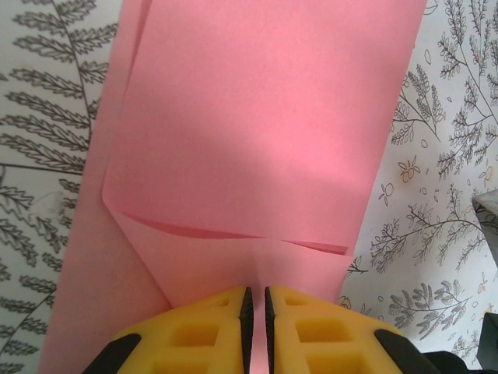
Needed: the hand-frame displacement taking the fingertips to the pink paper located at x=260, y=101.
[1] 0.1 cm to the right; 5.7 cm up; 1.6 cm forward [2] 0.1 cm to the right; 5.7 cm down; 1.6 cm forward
[1] 0.1 cm to the right; 5.7 cm up; 1.6 cm forward

